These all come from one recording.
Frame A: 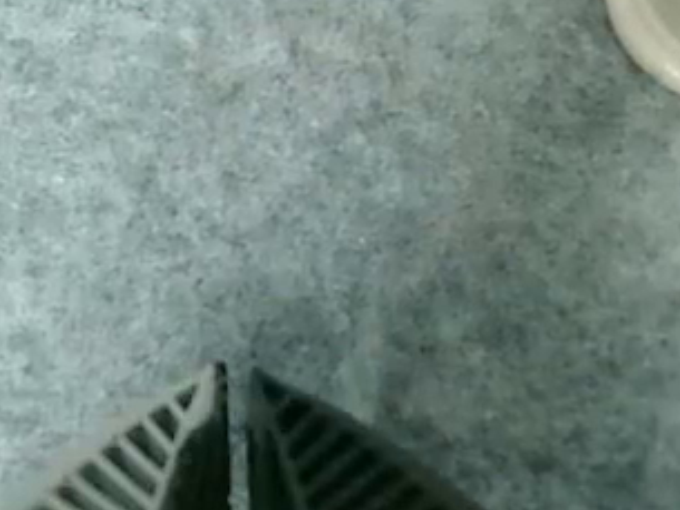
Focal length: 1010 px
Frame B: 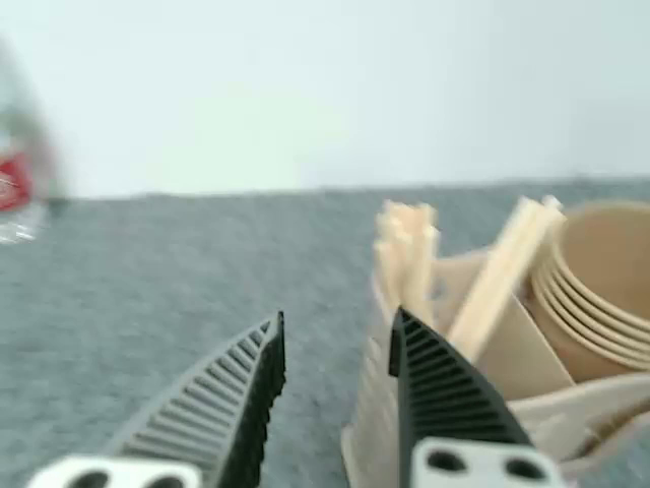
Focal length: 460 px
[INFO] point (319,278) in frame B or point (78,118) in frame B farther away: Point (78,118) in frame B
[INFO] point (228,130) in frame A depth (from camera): 0.15 m
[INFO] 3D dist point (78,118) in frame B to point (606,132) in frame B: 0.57 m
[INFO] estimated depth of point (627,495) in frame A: 0.15 m
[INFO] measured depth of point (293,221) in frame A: 0.15 m
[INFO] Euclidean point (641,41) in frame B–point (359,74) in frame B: 0.28 m
